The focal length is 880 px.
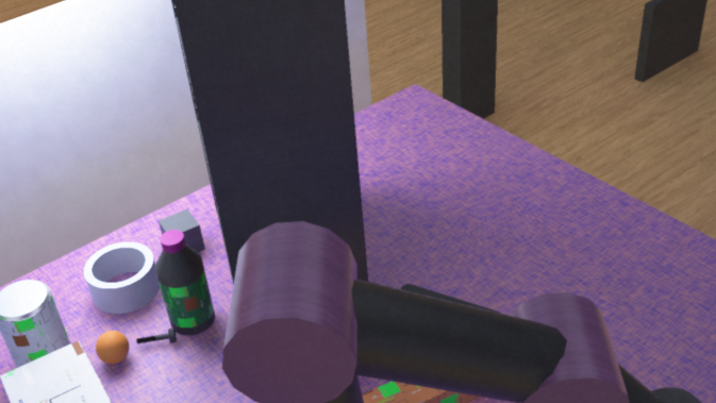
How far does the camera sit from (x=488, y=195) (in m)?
1.363

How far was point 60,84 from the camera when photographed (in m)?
1.356

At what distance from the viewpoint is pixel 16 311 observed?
41.87 inches

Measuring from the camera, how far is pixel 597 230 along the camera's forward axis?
50.36 inches

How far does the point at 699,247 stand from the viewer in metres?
1.236

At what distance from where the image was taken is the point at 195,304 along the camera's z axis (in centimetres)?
113.6

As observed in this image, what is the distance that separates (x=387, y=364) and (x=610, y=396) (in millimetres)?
130

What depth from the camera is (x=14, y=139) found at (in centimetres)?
134.7

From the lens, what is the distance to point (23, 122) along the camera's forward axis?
1345 millimetres

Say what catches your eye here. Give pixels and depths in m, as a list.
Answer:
- bolt [160, 337]: 1.148 m
- ball [112, 347]: 1.106 m

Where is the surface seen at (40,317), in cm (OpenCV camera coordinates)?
(-39.2, 14.3, 107.1)

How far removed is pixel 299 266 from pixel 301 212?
611mm

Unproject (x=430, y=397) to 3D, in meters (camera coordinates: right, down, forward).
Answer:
(0.082, 0.223, 1.007)
